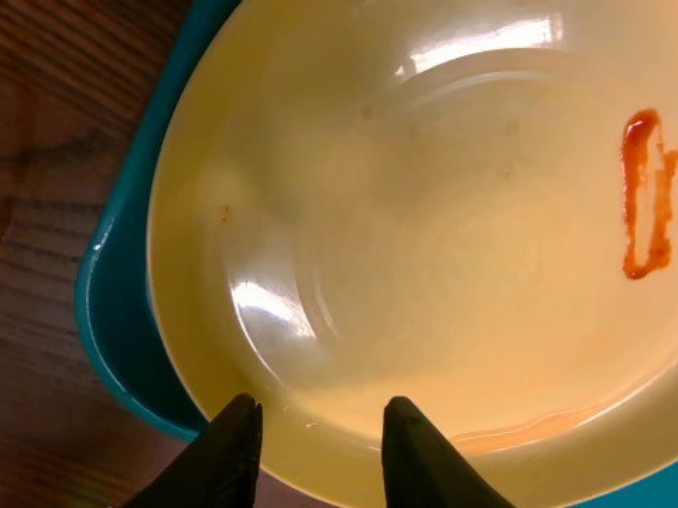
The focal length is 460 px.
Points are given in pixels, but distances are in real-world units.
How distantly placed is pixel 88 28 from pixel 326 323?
9.9 centimetres

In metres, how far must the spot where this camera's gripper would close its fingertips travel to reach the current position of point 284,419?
0.057

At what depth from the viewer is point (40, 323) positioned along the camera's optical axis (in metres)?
0.138

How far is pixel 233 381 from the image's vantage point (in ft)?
0.446

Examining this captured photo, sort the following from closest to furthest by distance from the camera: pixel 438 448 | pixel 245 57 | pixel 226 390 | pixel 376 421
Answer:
1. pixel 438 448
2. pixel 245 57
3. pixel 226 390
4. pixel 376 421

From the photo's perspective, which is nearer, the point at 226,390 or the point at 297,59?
the point at 297,59

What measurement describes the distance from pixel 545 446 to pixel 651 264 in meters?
0.072

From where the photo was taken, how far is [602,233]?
0.451 ft

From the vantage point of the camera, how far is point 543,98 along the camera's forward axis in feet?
0.394

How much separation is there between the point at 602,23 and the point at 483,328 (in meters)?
0.088

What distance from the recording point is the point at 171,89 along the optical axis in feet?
0.319

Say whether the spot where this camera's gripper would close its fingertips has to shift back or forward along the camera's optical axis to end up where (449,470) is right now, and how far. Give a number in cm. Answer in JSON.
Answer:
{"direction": "back", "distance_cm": 3.1}

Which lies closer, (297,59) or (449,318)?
(297,59)

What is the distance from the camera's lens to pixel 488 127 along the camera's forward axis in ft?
0.398

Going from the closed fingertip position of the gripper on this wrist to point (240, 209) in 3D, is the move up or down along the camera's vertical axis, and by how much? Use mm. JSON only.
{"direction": "up", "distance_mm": 46}

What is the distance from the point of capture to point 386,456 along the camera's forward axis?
0.093 m

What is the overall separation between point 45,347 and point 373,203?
11.3 cm

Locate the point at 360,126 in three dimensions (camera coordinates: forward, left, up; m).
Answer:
(0.116, -0.005, 0.032)

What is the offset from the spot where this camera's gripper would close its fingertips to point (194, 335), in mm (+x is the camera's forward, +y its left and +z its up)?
(30, 36, 12)

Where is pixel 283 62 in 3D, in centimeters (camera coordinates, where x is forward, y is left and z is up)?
(10.4, 1.3, 4.4)

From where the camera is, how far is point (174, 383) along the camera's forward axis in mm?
136

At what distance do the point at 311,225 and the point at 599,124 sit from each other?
0.082 m

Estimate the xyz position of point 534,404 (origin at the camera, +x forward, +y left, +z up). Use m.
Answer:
(0.161, -0.068, -0.052)

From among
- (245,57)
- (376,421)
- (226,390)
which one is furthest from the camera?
(376,421)

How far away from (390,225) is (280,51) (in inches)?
2.09

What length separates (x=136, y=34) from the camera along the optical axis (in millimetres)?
108

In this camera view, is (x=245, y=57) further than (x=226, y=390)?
No
